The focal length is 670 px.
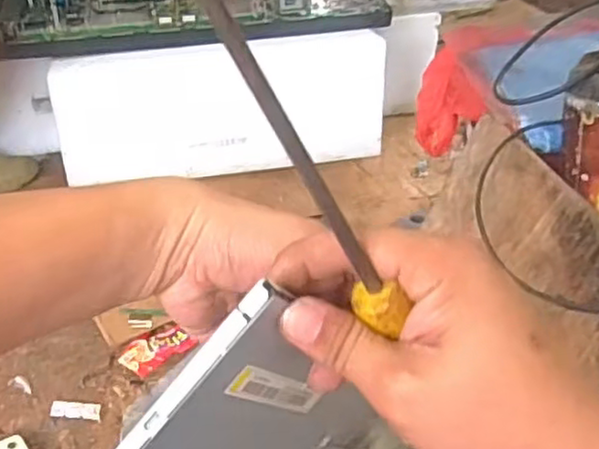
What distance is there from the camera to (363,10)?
5.541 ft

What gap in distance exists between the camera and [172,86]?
1.579 metres

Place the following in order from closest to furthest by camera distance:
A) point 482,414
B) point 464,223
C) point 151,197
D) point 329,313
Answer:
point 482,414
point 329,313
point 151,197
point 464,223

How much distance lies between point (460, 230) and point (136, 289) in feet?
2.969

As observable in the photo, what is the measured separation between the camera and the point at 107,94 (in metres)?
1.523

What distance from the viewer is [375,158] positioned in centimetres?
173.7

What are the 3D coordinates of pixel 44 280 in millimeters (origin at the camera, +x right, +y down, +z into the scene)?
(-103, 22, 260)

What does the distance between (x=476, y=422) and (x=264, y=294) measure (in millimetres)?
82

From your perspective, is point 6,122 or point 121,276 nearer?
point 121,276

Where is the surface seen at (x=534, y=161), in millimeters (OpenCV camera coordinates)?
(331, -91, 1002)

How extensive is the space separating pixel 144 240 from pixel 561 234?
780 millimetres

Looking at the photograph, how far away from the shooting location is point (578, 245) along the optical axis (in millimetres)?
922

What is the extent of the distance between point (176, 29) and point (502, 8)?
148.6 centimetres

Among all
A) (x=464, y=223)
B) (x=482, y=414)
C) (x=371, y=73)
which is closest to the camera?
(x=482, y=414)

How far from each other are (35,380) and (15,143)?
752 mm

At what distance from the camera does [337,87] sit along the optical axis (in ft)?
5.565

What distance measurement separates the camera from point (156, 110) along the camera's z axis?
1593mm

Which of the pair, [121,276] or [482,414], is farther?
[121,276]

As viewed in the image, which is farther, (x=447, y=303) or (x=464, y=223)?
(x=464, y=223)

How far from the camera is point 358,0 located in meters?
1.742

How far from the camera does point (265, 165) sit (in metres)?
1.711

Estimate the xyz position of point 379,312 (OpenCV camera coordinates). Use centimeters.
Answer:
(2.9, 3.2, 25.3)

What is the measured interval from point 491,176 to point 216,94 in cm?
77.3
